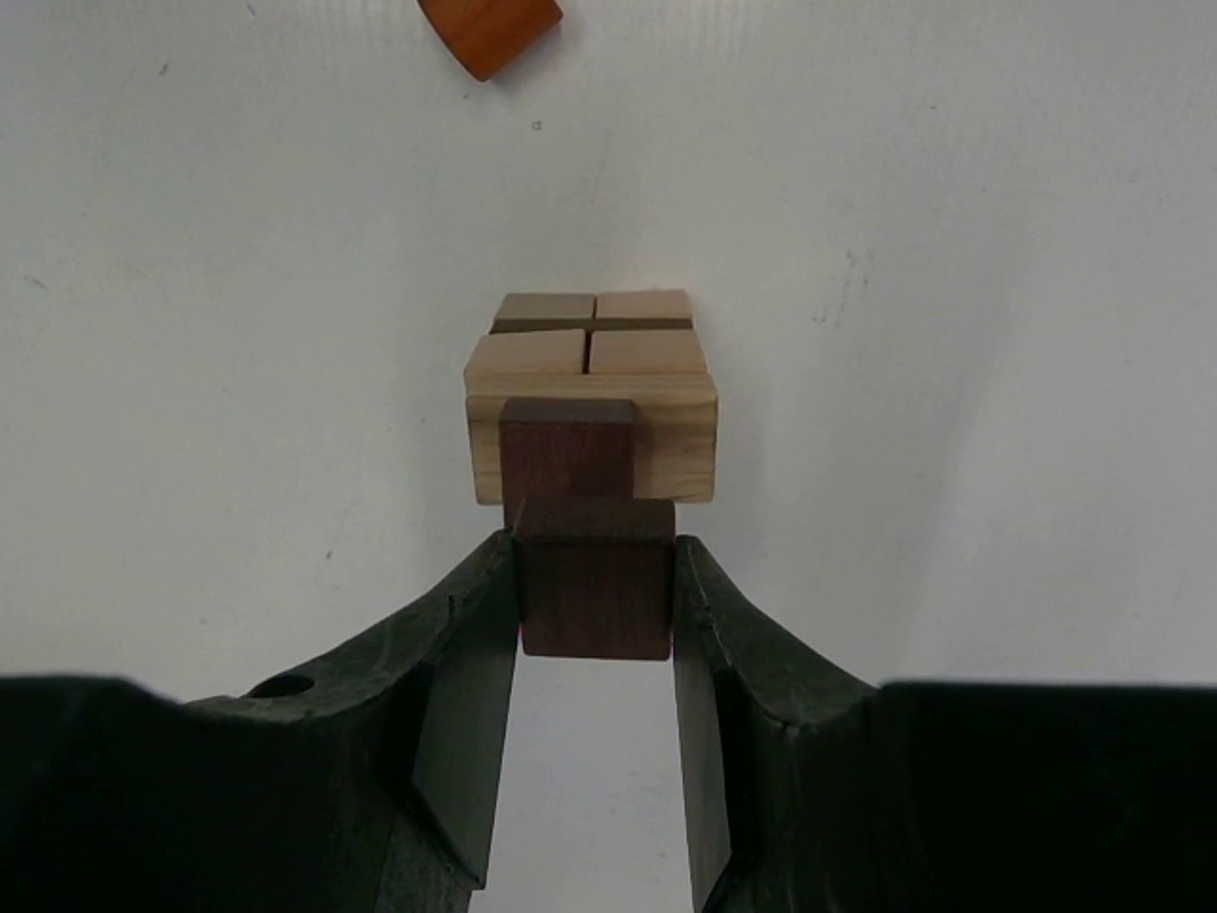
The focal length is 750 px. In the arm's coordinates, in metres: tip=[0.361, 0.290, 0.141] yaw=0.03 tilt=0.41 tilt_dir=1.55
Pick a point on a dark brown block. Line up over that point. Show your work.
Dark brown block: pixel (594, 560)
Where the gripper would land: (596, 545)
Error right in the image: about 0.000 m
Error up in the image: about 0.004 m
Image right, in the arm's axes = (cos(yaw), sin(yaw)) = (cos(0.03), sin(0.03)) = (1.000, 0.030)
Image up, in the arm's axes = (-sin(yaw), cos(yaw)) = (-0.030, 1.000)
Move = error right * image right + error up * image up = 0.000 * (1.000, 0.030) + 0.004 * (-0.030, 1.000) = (0.000, 0.004) m
Goal = tip + move = (0.361, 0.290) + (0.000, 0.004) = (0.361, 0.294) m
Distance to move = sqrt(0.000^2 + 0.004^2) = 0.004 m
Lined up before moving (within 0.02 m)? 0.004 < 0.02, so yes
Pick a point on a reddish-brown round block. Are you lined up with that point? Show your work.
Reddish-brown round block: pixel (487, 33)
Where the gripper would land: (596, 545)
Error right in the image: about -0.029 m
Error up in the image: about 0.094 m
Image right, in the arm's axes = (cos(yaw), sin(yaw)) = (cos(0.03), sin(0.03)) = (1.000, 0.030)
Image up, in the arm's axes = (-sin(yaw), cos(yaw)) = (-0.030, 1.000)
Move = error right * image right + error up * image up = -0.029 * (1.000, 0.030) + 0.094 * (-0.030, 1.000) = (-0.032, 0.093) m
Goal = tip + move = (0.361, 0.290) + (-0.032, 0.093) = (0.329, 0.383) m
Distance to move = sqrt((-0.032)^2 + 0.093^2) = 0.098 m
Lined up (within 0.02 m)? 0.098 >= 0.02, so no
